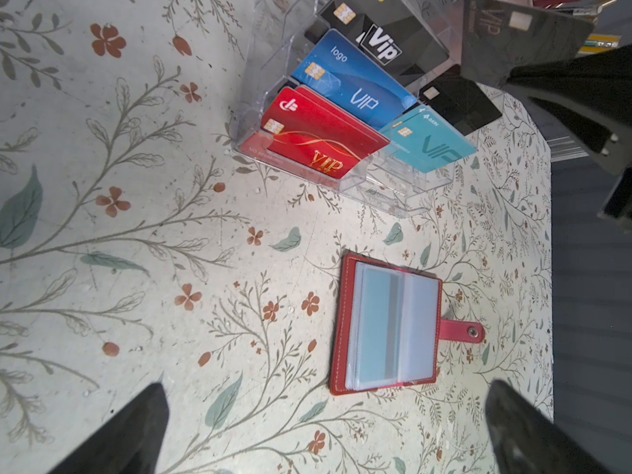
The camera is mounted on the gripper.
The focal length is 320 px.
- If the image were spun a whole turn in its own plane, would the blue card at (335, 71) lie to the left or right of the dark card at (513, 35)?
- left
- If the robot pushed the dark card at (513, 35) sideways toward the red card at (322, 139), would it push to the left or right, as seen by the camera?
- left
